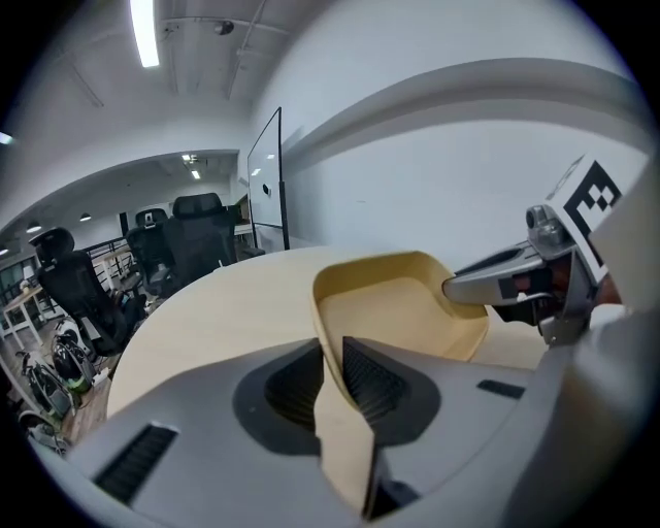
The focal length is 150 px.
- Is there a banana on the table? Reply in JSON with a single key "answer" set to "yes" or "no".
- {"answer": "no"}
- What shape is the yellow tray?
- The yellow tray is roughly rectangular with rounded corners.
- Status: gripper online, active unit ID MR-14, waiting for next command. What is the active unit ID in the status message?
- The active unit ID is MR-14.
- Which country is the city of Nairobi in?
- Kenya
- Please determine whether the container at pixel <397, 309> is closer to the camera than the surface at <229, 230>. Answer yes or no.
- yes
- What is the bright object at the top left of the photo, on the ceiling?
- It is a long, bright ceiling light.
